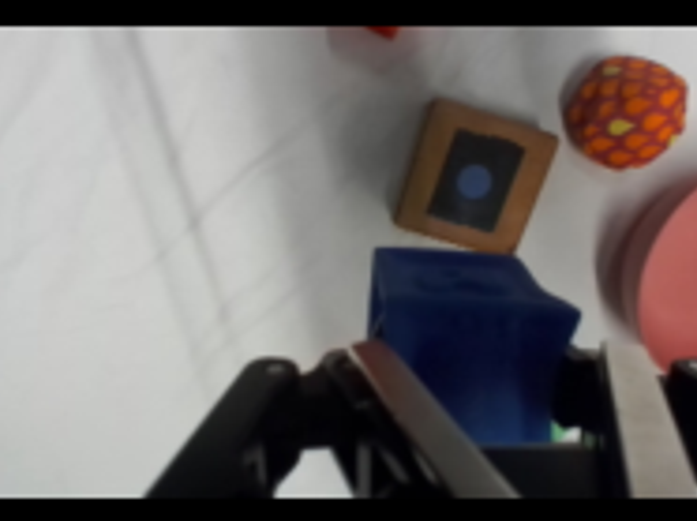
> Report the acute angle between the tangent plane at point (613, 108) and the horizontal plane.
Around 34 deg.
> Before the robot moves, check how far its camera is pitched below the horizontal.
Around 77 deg.
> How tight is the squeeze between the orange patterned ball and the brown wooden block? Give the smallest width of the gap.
Around 17 millimeters.
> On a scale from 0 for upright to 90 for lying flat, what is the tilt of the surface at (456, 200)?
Around 89 deg.
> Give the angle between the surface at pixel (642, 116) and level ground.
Around 18 deg.
